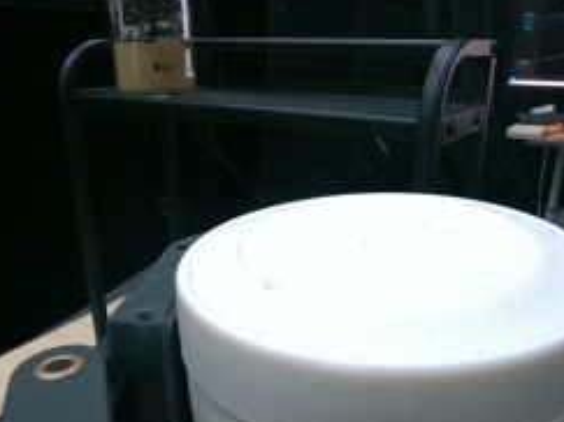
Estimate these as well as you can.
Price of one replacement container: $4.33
Prompt: Straight-line distance, pixel 342,335 to the white lid seen at 391,304? Tell me briefly.
Response: Estimated: 0.9 cm.

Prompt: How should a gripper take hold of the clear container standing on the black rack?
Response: Gently, by its sides, keeping it upright

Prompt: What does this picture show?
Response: A large round white object with a flat top fills the foreground, with a black metal rack holding a clear container behind it in a dark room.

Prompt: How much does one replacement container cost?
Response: One replacement container costs $4.33.

